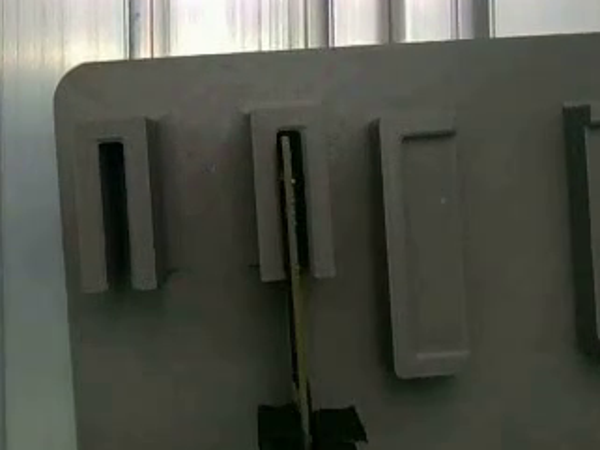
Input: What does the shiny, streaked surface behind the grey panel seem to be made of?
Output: It seems to be made of metal.
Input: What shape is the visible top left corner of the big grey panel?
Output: It is rounded.
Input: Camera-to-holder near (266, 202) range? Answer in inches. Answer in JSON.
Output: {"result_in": 6.3}
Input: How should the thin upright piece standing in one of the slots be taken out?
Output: Grip it gently and draw it along the slot without bending or twisting it.
